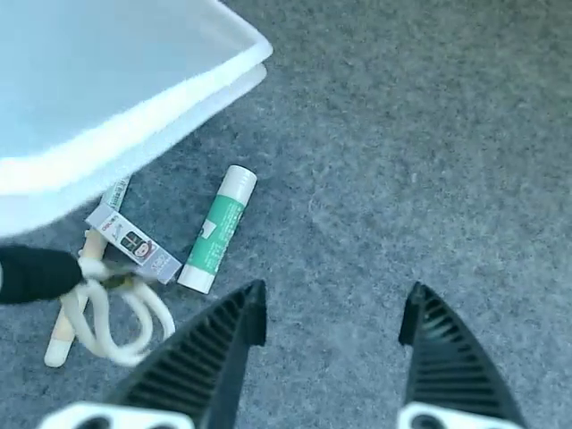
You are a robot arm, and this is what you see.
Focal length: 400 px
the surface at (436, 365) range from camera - 8.9 cm.
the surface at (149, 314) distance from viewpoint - 23.7 cm.
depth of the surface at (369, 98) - 29.6 cm.
